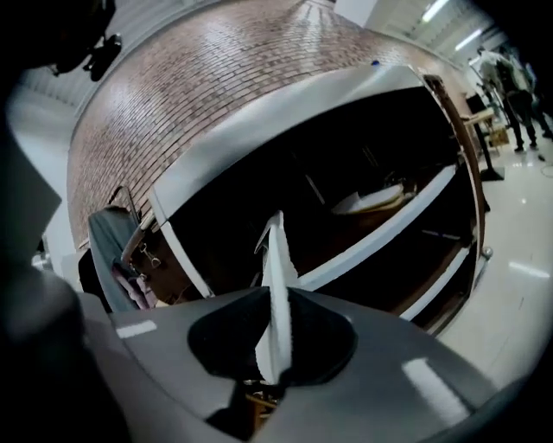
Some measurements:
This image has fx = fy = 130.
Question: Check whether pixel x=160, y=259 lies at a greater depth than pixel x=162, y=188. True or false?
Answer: true

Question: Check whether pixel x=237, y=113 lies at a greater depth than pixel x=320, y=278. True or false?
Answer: false

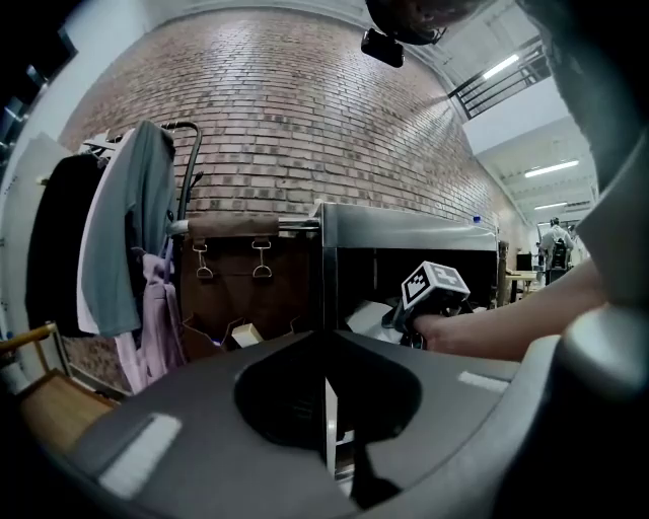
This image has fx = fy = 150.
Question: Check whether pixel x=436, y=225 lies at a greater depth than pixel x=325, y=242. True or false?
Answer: true

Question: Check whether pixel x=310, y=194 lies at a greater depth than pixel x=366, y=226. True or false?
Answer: true

